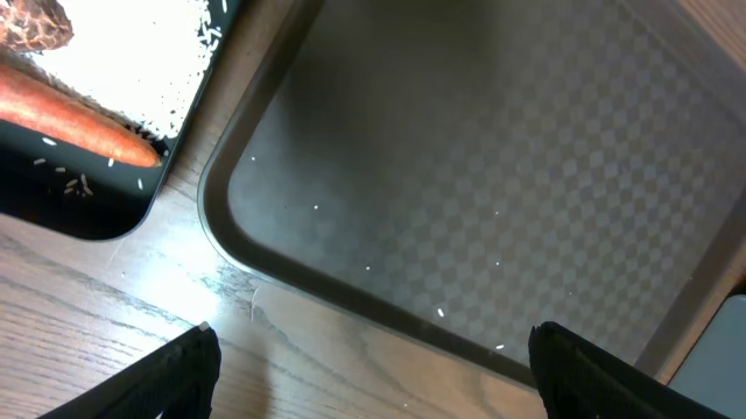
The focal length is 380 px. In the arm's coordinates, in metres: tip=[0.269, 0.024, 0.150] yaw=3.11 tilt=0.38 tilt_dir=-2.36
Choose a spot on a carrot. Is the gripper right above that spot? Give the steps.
Carrot: at (37, 108)
Where the gripper would land: (310, 217)
Error right in the picture ~ -0.131 m
Error up in the picture ~ 0.065 m
Picture right, in the arm's axes = (cos(yaw), sin(yaw)) = (cos(3.11), sin(3.11)) = (-1.000, 0.032)
Picture up, in the arm's axes = (-sin(yaw), cos(yaw)) = (-0.032, -1.000)
Move = error right * picture right + error up * picture up = -0.131 * (-1.000, 0.032) + 0.065 * (-0.032, -1.000) = (0.129, -0.069) m
New position = tip + move = (0.269, 0.024) + (0.129, -0.069) = (0.398, -0.045) m
Length of the move = sqrt(0.129**2 + (-0.069)**2) = 0.146 m
Lined up (within 0.02 m)? 0.146 >= 0.02, so no
